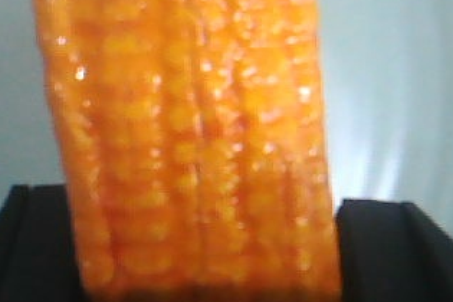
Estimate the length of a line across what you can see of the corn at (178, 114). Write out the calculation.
True size ≈ 3.4 cm
Opposite edges: (55, 125), (321, 102)
Size in the image = √((321 − 55)² + (125 − 102)²) = 267 px
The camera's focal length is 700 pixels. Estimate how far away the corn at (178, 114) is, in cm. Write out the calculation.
Distance = focal length × true size ÷ size in the image = 700 × 3.4 ÷ 267 = 8.9 cm
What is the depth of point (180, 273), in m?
0.086
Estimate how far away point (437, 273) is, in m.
0.090
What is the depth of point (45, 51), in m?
0.087
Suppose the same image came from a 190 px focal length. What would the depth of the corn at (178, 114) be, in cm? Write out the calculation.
Distance = focal length × true size ÷ size in the image = 190 × 3.4 ÷ 267 = 2.4 cm
